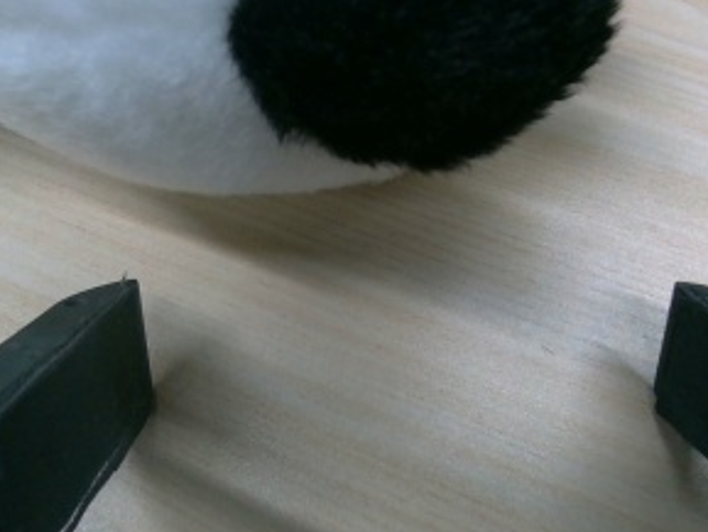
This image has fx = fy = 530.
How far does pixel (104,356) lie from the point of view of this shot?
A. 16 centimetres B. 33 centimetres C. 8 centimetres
C.
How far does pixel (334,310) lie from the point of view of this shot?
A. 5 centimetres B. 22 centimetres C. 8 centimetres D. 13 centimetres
D.
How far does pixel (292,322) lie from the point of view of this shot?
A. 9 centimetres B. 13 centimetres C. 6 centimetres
B.
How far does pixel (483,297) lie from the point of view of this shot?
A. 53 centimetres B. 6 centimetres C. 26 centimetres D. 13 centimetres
D.
